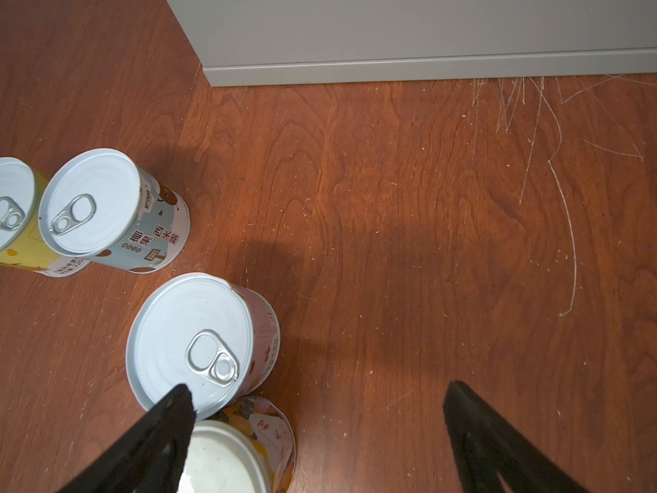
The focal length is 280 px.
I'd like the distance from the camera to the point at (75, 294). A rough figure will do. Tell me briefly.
I'd estimate 231 millimetres.
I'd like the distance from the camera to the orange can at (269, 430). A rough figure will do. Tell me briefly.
I'd estimate 159 millimetres.
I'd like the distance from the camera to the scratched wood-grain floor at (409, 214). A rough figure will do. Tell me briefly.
I'd estimate 226 millimetres.
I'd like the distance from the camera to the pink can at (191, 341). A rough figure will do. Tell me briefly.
I'd estimate 153 millimetres.
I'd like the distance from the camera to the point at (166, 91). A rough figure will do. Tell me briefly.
I'd estimate 282 millimetres.
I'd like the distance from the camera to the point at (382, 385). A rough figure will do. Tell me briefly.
I'd estimate 196 millimetres.
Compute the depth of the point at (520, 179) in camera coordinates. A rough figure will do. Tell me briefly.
About 226 millimetres from the camera.
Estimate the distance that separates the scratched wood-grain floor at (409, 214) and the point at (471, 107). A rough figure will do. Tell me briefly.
I'd say 111 millimetres.
